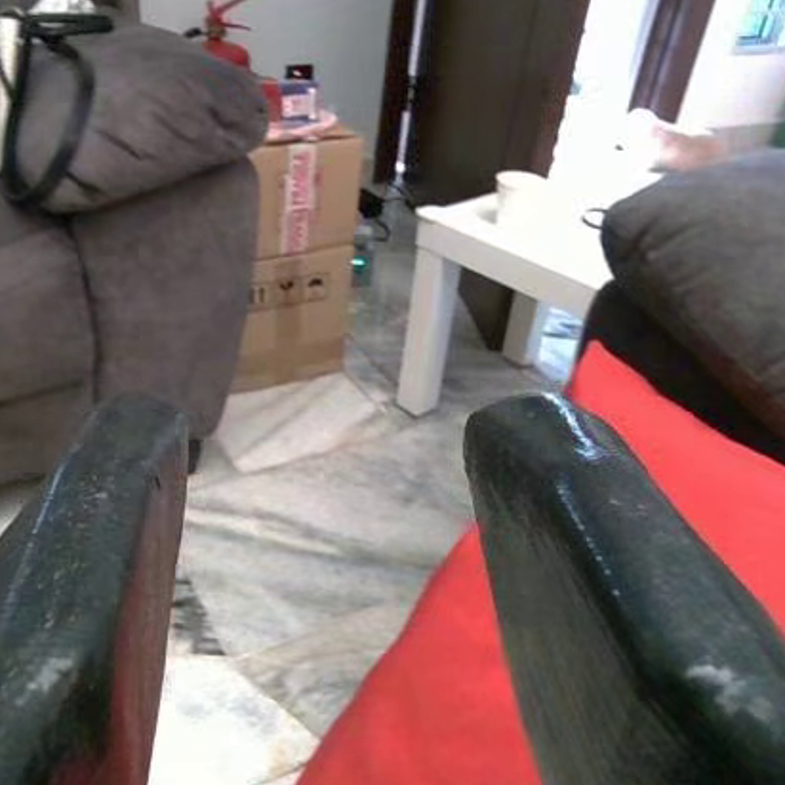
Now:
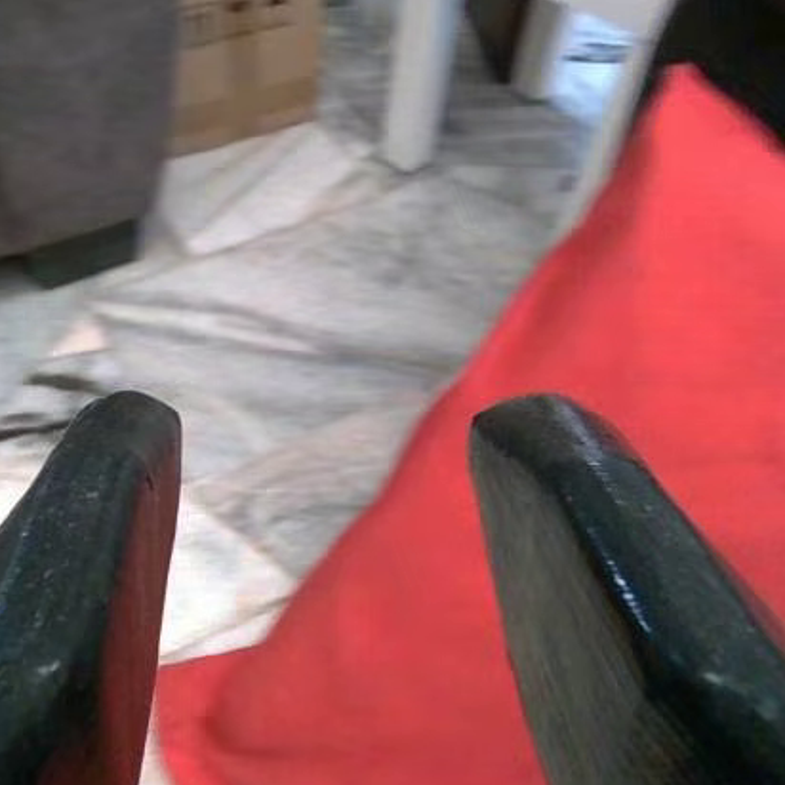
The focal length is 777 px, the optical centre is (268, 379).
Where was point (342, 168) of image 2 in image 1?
[364, 410]
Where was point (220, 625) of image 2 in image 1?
[257, 780]
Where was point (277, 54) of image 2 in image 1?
[315, 321]
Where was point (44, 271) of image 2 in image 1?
hidden
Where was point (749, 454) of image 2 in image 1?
hidden
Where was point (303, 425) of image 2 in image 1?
[331, 614]
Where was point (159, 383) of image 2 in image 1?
[209, 573]
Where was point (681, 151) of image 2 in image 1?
[597, 393]
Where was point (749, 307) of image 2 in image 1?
hidden
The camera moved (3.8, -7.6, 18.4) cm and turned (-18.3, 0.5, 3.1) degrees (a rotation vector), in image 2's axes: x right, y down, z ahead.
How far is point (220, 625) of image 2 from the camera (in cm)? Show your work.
Same point in image 1: (257, 780)
Lens distortion: small
Corrected for the turn = (257, 780) rotated by (18.3, -0.5, -3.1) degrees = (265, 502)
Disparity in y = 502 − 625 = -123 px
Pixels from centre = 502 − 379 = 123 px
Depth = (focal length × move down − pixels from centre × move ahead) / disparity = (777 × (-7.6) − 123 × 18.4) / (-123) = (-5905.2 − 2263.2) / (-123) = -8168.4 / (-123) = 66.4 cm
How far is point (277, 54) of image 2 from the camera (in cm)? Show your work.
Same point in image 1: (315, 321)
Lens distortion: small
Corrected for the turn = (315, 321) rotated by (18.3, -0.5, -3.1) degrees = (301, 54)
Disparity in x = 301 − 277 = 24 px
Pixels from centre = 301 − 268 = 33 px
Depth = (focal length × move right − pixels from centre × move ahead) / disparity = (777 × 3.8 − 33 × 18.4) / 24 = (2952.6 − 607.2) / 24 = 2345.4 / 24 = 97.7 cm
